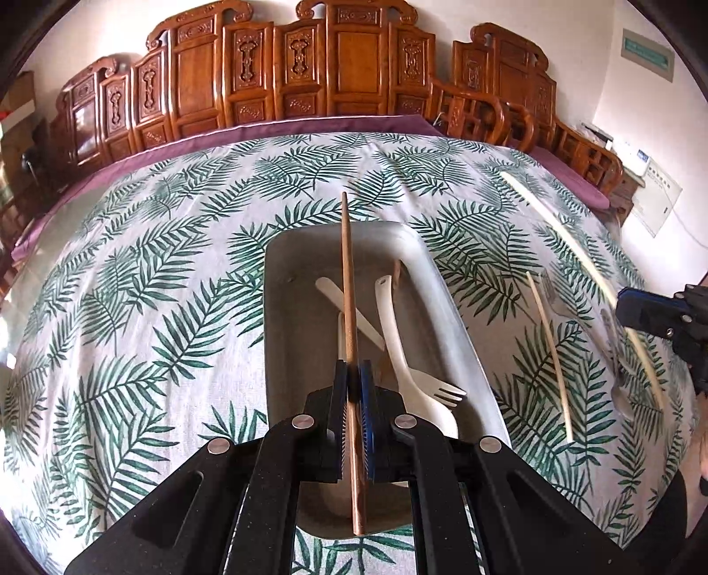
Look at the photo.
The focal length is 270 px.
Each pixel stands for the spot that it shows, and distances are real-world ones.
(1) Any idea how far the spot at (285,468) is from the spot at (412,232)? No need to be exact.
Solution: 0.19 m
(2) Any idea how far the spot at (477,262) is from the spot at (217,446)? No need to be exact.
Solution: 0.29 m
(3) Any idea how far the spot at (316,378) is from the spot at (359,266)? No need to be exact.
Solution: 0.11 m
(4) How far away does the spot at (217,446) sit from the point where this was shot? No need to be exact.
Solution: 0.06 m
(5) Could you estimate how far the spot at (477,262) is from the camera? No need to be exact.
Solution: 0.27 m
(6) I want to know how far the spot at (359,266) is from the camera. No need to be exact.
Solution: 0.24 m
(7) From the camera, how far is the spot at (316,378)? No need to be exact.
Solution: 0.19 m
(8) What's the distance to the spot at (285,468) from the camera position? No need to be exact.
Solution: 0.06 m
